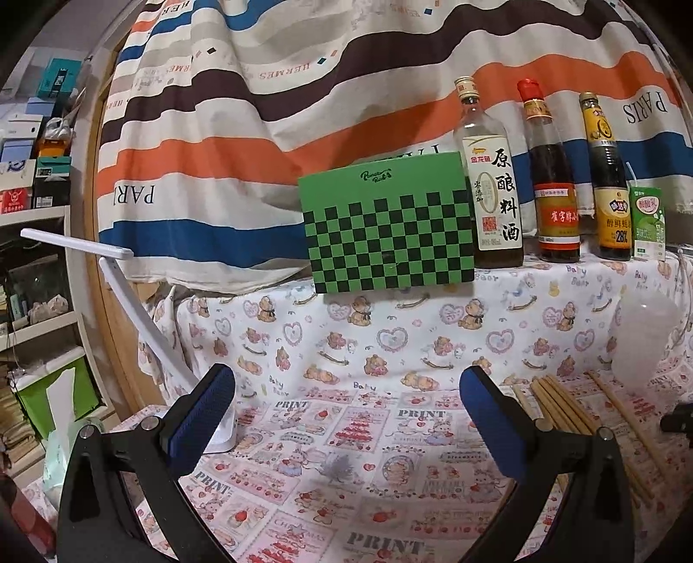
The estimated depth of the spot at pixel 285,298 from the camera is 0.33 metres.
The spot at pixel 285,298 and the spot at pixel 335,142 sit about 0.22 metres from each other.
Measured from the camera, the spot at pixel 425,289 is 0.28 metres away.
In this image, the depth of the spot at pixel 456,312 is roughly 0.28 metres.
As far as I can tell, the spot at pixel 462,85 is 0.24 metres from the camera.
The spot at pixel 215,98 lies at roughly 0.28 metres from the camera.
The spot at pixel 335,142 appears at a camera distance of 0.31 metres.
